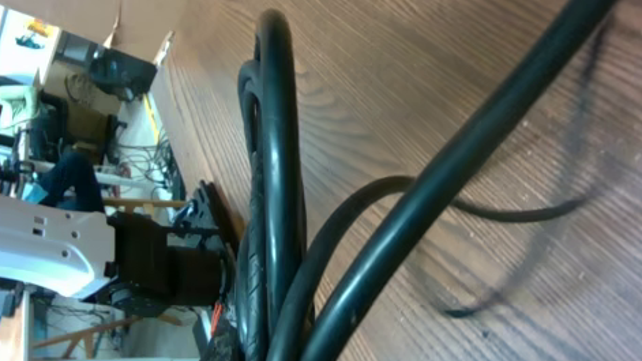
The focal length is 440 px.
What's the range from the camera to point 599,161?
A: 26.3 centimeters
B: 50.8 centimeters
A
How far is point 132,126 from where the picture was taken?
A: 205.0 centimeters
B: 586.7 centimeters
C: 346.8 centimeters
C
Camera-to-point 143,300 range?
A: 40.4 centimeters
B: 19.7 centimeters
A
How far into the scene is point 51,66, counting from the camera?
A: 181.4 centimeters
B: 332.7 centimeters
B
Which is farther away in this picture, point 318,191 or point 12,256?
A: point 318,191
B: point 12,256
A
